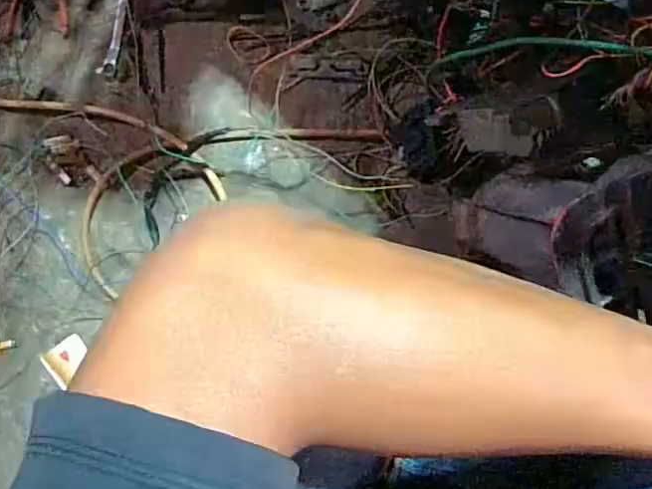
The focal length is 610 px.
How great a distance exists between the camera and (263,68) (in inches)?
24.56

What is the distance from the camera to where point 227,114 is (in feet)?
2.063

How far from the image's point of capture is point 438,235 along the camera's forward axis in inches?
25.84

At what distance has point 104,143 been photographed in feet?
2.065

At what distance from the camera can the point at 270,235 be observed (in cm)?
20.2

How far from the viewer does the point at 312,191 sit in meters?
0.641
